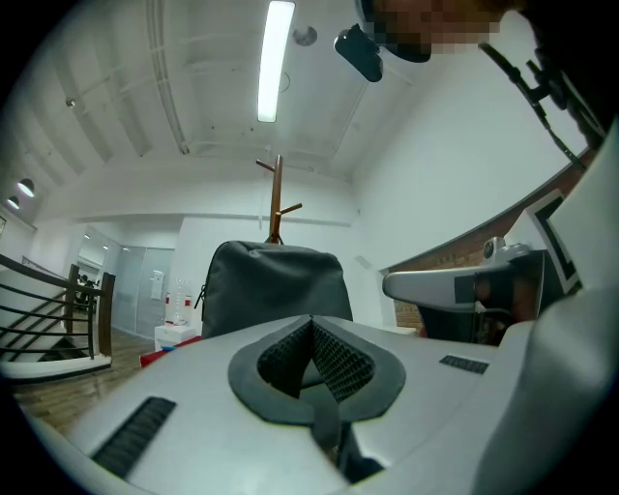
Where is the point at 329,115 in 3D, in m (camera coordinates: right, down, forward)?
(0.255, -1.696, 1.544)

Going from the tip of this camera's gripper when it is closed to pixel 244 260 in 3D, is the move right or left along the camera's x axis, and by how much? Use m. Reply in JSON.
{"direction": "left", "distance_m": 0.117}

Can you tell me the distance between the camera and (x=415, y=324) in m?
1.222

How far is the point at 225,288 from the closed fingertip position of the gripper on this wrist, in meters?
0.162

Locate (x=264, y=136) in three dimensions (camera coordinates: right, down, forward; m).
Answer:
(-0.673, -1.599, 1.831)

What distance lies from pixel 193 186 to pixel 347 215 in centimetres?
222.1

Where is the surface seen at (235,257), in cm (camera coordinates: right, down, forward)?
(-12.2, 2.2, 22.3)

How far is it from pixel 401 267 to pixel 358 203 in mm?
1155

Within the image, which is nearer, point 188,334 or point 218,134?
point 188,334

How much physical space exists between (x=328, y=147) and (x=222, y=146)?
5.463ft

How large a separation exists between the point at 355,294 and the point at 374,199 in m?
1.242

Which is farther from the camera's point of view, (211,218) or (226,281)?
(211,218)

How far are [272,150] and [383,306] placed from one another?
2684mm

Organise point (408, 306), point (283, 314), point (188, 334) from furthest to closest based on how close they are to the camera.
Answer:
1. point (408, 306)
2. point (188, 334)
3. point (283, 314)

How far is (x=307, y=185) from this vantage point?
6.778ft

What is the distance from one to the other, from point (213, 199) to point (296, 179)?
119.0cm

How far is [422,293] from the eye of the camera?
3.35 inches

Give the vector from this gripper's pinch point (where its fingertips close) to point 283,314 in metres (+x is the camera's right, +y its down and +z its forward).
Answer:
(-0.052, 0.065, 0.118)

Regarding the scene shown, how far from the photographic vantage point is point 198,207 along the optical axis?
1553 millimetres

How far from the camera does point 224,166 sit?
6.059 ft

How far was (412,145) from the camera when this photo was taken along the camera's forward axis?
3.710 ft

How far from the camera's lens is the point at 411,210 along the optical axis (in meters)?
1.249

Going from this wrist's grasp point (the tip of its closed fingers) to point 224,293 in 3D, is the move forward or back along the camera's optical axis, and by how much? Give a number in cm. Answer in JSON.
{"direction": "forward", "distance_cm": 8.4}

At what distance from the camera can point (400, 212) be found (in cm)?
138.1

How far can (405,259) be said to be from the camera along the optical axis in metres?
1.321

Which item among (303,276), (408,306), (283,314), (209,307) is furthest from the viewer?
(408,306)

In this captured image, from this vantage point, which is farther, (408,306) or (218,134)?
(218,134)
